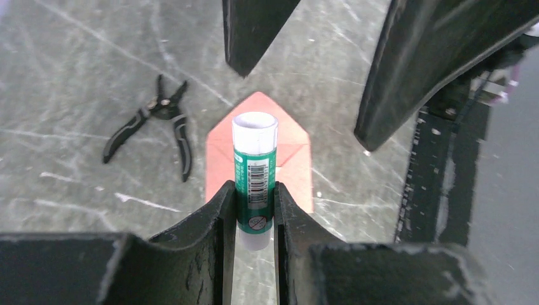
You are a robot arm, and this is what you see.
1. From this photo, how wide is the glue stick in millimeters?
18 millimeters
2. Distance of the envelope from the lens?
A: 262 millimeters
B: 434 millimeters
B
3. please estimate depth for the glue stick
A: 114 millimeters
B: 1123 millimeters
C: 244 millimeters
D: 524 millimeters
A
4. What's the straight distance from the envelope @ (292, 173) over to the glue stick @ (253, 124)?
A: 582 millimeters
B: 326 millimeters
B
